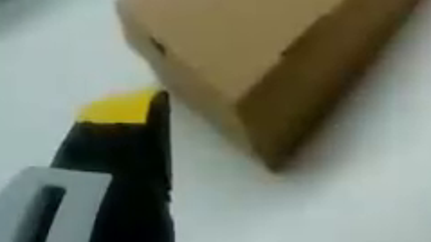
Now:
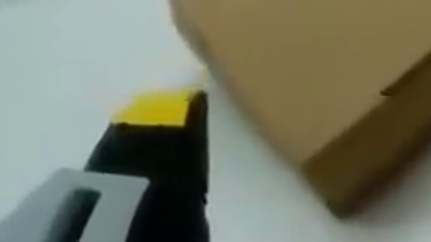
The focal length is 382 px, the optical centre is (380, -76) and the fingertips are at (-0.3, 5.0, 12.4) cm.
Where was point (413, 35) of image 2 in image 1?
[301, 16]
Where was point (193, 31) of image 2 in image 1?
[147, 40]
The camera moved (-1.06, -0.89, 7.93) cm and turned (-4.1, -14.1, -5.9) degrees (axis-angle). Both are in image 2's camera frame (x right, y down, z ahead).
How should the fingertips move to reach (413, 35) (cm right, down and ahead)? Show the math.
Match in image 1: (301, 16)
Lens distortion: small
Corrected for the turn = (301, 16) rotated by (4.1, 14.1, 5.9) degrees = (389, -18)
Parallax in y = -18 - 35 = -53 px
Pixels from centre = -18 - (-76) = 58 px
Depth = (focal length * move down - pixels from centre * move ahead) / parallax = (382 * (-0.89) - 58 * 7.93) / (-53) = (-339.98 - 459.94) / (-53) = -799.92 / (-53) = 15.1 cm
Right of the camera = (x - centre x) * depth / focal length = (413 - 380) * 15.1 / 382 = 1.3 cm
Down from the camera = (y - centre y) * depth / focal length = (35 - (-76)) * 15.1 / 382 = 4.4 cm
Offset = (right, down, depth) - fingertips = (1.3, 4.4, 15.1) - (-0.3, 5.0, 12.4) = (1.6, -0.6, 2.7) cm
Would closing now pinch that exact spot? no
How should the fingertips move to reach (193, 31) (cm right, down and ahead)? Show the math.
Match in image 1: (147, 40)
Lens distortion: too large to triangulate
Depth ~ 17.6 cm
Right of the camera ~ -9.7 cm
Down from the camera ~ 5.6 cm
Offset = (right, down, depth) - fingertips = (-9.7, 5.6, 17.6) - (-0.3, 5.0, 12.4) = (-9.4, 0.6, 5.2) cm
Would closing now pinch that exact spot? no
